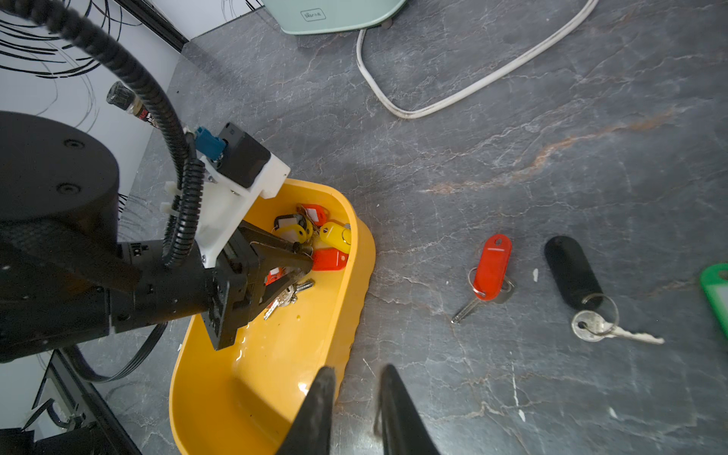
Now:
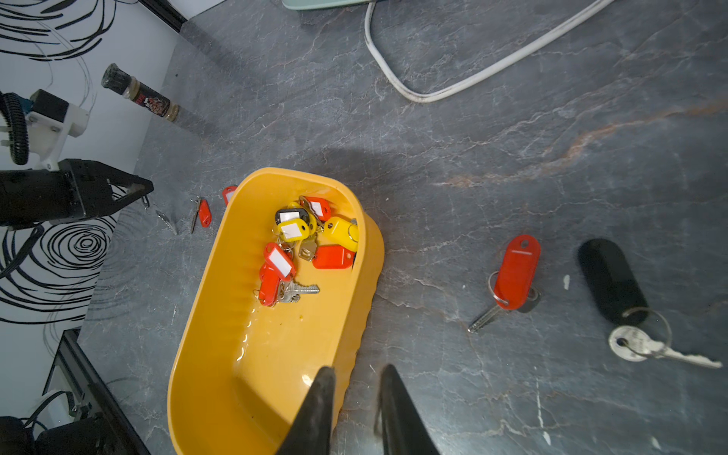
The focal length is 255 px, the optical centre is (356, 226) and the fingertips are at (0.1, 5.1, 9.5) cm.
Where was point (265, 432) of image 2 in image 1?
[264, 430]
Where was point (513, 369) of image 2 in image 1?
[491, 355]
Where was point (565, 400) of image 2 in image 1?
[537, 380]
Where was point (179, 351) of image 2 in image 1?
[180, 356]
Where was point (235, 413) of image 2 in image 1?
[234, 412]
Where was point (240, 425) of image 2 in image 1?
[239, 424]
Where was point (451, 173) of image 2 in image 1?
[435, 181]
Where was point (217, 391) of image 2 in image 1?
[216, 392]
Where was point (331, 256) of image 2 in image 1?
[327, 258]
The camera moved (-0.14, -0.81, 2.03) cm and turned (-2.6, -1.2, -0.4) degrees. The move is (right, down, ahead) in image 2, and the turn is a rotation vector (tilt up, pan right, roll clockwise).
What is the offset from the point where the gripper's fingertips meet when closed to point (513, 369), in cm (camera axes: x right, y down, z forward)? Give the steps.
Match in image 1: (491, 355)
Lens distortion: small
Without the rotation = (491, 355) rotated by (2.6, 1.2, 0.4) degrees = (494, 343)
Shift in y = 343 - 369 = -26 px
Pixels from centre = 343 - 226 = 117 px
Depth = (focal length * move down - pixels from centre * move ahead) / shift = (255 * (-0.81) - 117 * 2.03) / (-26) = (-206.55 - 237.51) / (-26) = -444.06 / (-26) = 17.1 cm
Right of the camera ~ 10.5 cm
Down from the camera ~ 9.0 cm
From the fingertips = (right, down, depth) - fingertips = (10.5, 9.0, 17.1) - (0.1, 5.1, 9.5) = (10.4, 3.9, 7.6) cm
Would the fingertips close on that exact spot? no
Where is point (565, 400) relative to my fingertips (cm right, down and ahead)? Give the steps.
Match in image 1: (537, 380)
Lens distortion: small
Without the rotation = (537, 380) rotated by (2.6, 1.2, 0.4) degrees = (539, 368)
Shift in y = 368 - 400 = -32 px
Pixels from centre = 368 - 226 = 142 px
Depth = (focal length * move down - pixels from centre * move ahead) / shift = (255 * (-0.81) - 142 * 2.03) / (-32) = (-206.55 - 288.26) / (-32) = -494.81 / (-32) = 15.5 cm
Right of the camera ~ 12.8 cm
Down from the camera ~ 9.9 cm
From the fingertips = (right, down, depth) - fingertips = (12.8, 9.9, 15.5) - (0.1, 5.1, 9.5) = (12.7, 4.8, 6.0) cm
Would the fingertips close on that exact spot? no
